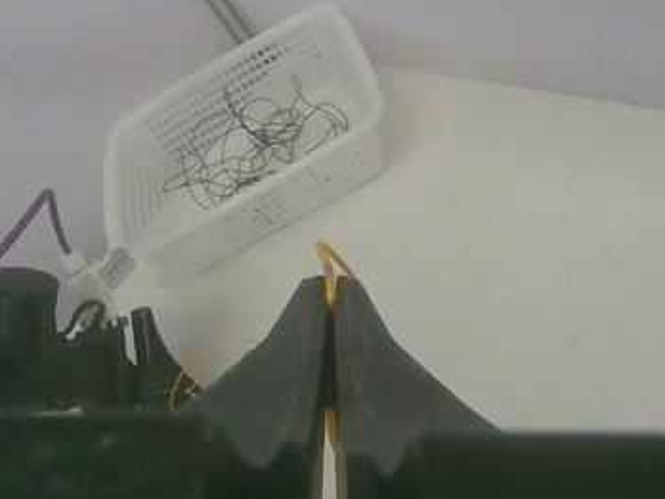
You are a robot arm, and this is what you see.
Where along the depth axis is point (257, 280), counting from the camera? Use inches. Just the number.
34.1

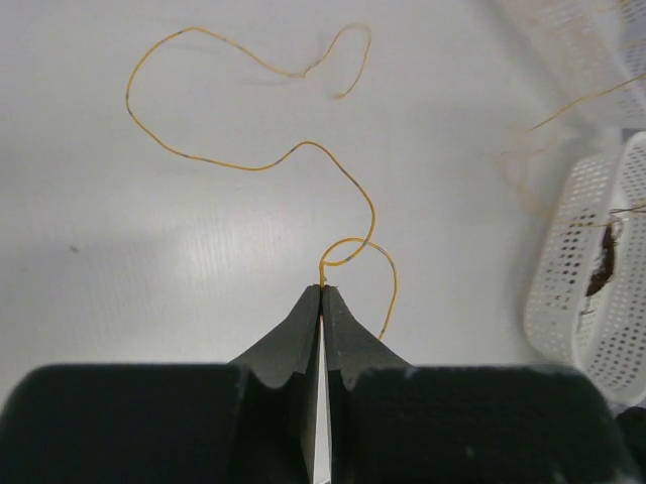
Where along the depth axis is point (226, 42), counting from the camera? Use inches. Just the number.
13.0

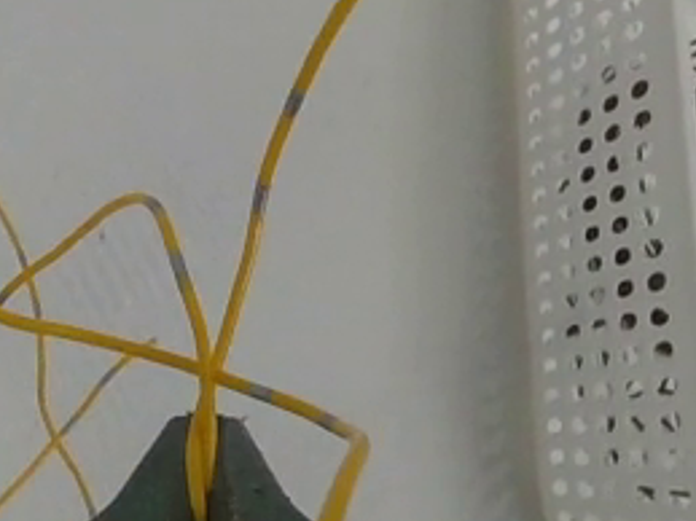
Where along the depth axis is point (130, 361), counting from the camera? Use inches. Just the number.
11.0

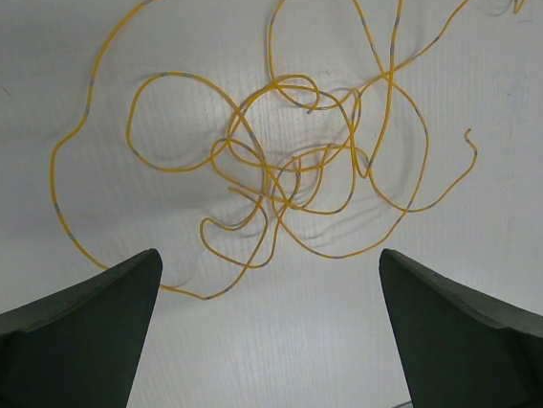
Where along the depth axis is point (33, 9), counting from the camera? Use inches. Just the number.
6.3

